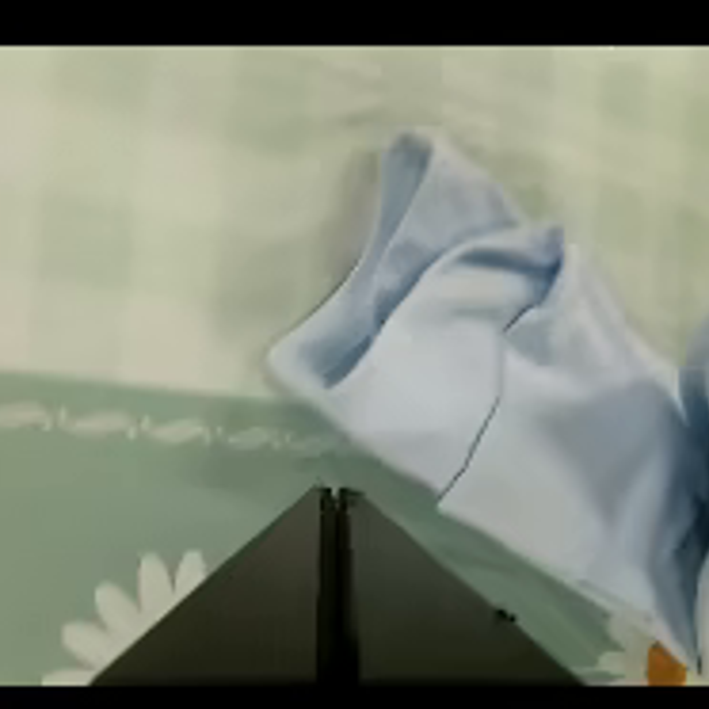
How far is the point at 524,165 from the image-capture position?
0.513 metres

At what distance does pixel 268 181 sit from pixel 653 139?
27.1cm

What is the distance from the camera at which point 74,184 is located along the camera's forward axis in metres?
0.380

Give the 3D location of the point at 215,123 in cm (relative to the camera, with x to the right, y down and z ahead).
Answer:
(-6.3, -10.4, 41.7)

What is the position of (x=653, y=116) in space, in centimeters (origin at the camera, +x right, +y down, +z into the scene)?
(18.6, -14.8, 57.2)

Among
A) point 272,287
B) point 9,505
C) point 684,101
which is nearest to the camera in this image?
point 9,505

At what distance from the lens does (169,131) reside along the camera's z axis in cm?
40.5

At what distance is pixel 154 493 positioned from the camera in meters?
0.386

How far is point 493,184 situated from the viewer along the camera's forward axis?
19.36 inches

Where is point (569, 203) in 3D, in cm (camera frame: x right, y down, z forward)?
(12.4, -8.7, 53.0)

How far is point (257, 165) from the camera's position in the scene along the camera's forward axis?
42.6 centimetres

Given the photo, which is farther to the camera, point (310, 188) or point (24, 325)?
point (310, 188)

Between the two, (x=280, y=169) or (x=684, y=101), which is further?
(x=684, y=101)

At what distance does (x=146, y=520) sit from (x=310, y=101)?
0.696 ft

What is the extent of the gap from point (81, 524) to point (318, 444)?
0.115 metres

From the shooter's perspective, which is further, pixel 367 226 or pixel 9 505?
pixel 367 226

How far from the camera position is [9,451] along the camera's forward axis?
1.171 ft

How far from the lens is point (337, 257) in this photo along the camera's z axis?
1.457ft

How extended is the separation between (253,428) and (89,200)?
0.121m

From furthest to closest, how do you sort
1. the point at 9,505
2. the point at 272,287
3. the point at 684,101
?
the point at 684,101 → the point at 272,287 → the point at 9,505

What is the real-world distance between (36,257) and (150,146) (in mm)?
71

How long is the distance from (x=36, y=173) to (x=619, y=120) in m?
0.348

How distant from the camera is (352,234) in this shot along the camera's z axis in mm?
450
